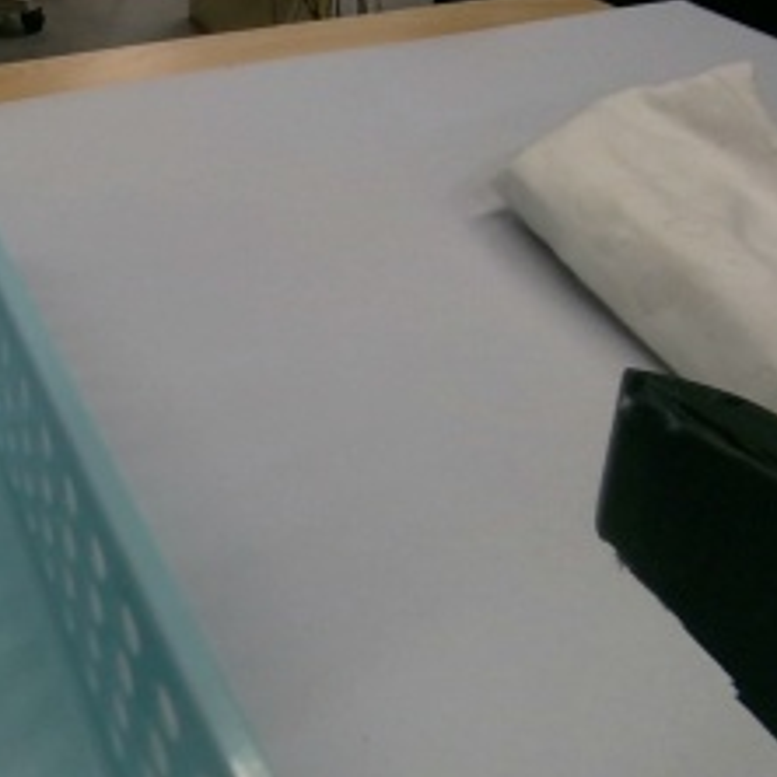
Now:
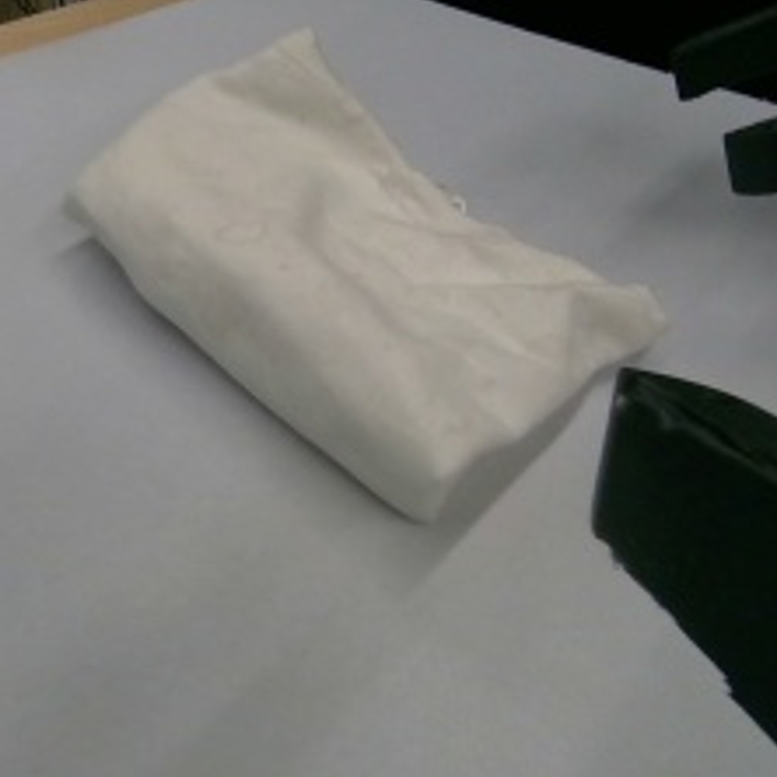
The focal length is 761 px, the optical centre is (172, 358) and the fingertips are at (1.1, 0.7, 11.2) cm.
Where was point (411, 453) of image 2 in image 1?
out of view
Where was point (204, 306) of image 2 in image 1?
[641, 282]
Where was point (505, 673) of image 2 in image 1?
out of view
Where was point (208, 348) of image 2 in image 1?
[628, 318]
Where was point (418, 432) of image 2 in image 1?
out of view
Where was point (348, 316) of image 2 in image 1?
out of view
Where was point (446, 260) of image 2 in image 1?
out of view
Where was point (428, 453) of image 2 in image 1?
out of view
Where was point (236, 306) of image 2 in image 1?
[680, 286]
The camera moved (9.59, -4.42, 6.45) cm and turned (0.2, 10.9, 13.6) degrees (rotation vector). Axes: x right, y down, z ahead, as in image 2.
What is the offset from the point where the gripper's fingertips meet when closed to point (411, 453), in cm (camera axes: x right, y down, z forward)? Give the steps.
Match in image 1: out of view, so can't triangulate
Depth by eye: about 19.5 cm
Right of the camera = (x - centre x) * depth / focal length = (411 - 172) * 19.5 / 761 = 6.1 cm
Down from the camera = (y - centre y) * depth / focal length = (453 - 358) * 19.5 / 761 = 2.4 cm
Offset = (right, down, depth) - fingertips = (6.1, 2.4, 19.5) - (1.1, 0.7, 11.2) = (5.0, 1.7, 8.3) cm
Between the fingers? no
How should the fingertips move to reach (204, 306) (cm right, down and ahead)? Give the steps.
Match in image 1: (641, 282)
Lens distortion: small
With the camera's turn undone = (641, 282) rotated by (-0.2, -10.9, -13.6) degrees = (434, 209)
Parallax in x = 434 - 204 = 230 px
Pixels from centre = 434 - 172 = 262 px
Depth = (focal length * move right - pixels from centre * move ahead) / parallax = (761 * 9.59 - 262 * 6.45) / 230 = (7297.99 - 1689.9) / 230 = 5608.09 / 230 = 24.4 cm
Right of the camera = (x - centre x) * depth / focal length = (204 - 172) * 24.4 / 761 = 1.0 cm
Down from the camera = (y - centre y) * depth / focal length = (306 - 358) * 24.4 / 761 = -1.7 cm
Offset = (right, down, depth) - fingertips = (1.0, -1.7, 24.4) - (1.1, 0.7, 11.2) = (-0.1, -2.4, 13.2) cm
Between the fingers? no
